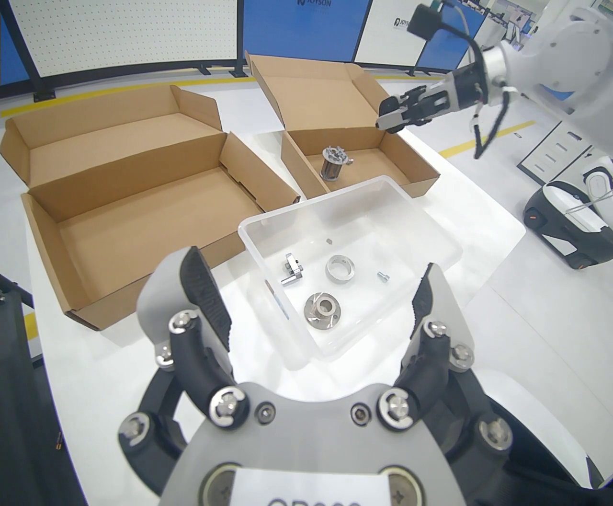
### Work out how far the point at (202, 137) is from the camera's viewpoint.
16.8 inches

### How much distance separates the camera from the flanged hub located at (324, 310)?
14.0 inches

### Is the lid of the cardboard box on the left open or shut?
Open

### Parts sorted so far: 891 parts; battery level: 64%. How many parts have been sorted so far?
So far, 891 parts have been sorted.

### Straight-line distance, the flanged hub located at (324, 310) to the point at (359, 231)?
7.7 inches

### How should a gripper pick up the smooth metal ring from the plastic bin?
Close the fingers gently on opposite sides of its outer rim and lift it straight up.

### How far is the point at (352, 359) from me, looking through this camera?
13.0 inches

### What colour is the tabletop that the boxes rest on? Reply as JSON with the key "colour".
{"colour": "white"}

